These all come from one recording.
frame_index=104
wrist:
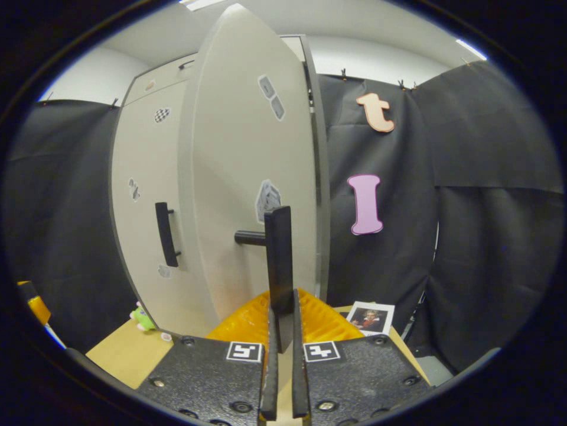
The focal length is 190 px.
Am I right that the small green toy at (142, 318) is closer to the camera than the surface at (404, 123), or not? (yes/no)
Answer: Yes.
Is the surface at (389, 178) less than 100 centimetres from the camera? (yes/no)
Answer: Yes.
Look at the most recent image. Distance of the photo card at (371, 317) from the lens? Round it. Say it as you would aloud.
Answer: Fifty-three centimetres.
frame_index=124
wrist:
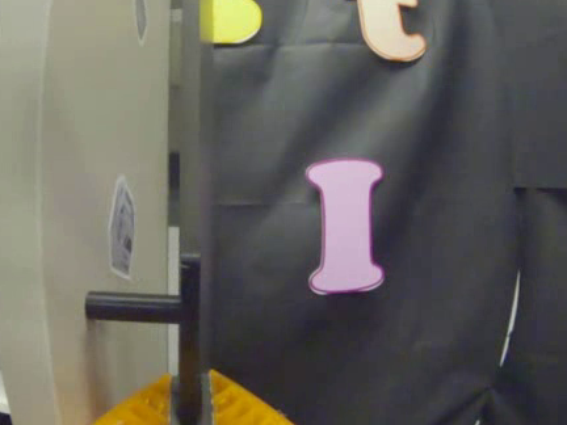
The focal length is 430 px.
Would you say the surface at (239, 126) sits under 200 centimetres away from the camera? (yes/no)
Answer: Yes.
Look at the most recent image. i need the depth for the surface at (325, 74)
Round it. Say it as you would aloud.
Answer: Eighty-three centimetres.
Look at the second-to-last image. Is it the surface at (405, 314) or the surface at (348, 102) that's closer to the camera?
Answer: The surface at (348, 102).
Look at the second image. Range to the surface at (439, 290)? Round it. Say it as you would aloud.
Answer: Ninety-four centimetres.
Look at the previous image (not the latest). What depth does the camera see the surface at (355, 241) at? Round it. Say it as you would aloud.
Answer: Eighty-five centimetres.
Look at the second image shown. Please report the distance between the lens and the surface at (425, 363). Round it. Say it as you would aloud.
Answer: Ninety-six centimetres.
